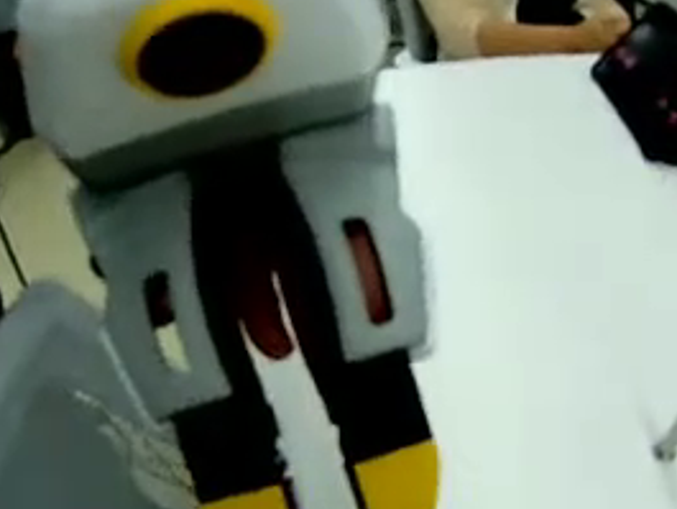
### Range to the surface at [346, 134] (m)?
It's roughly 0.130m from the lens.

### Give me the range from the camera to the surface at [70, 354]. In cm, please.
Approximately 24.9cm.

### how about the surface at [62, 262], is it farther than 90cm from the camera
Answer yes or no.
Yes.

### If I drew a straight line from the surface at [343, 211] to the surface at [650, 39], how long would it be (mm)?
About 595mm apart.

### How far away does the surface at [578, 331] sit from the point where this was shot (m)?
About 0.340m from the camera.

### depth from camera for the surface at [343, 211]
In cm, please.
The surface at [343, 211] sits about 12.7cm away.

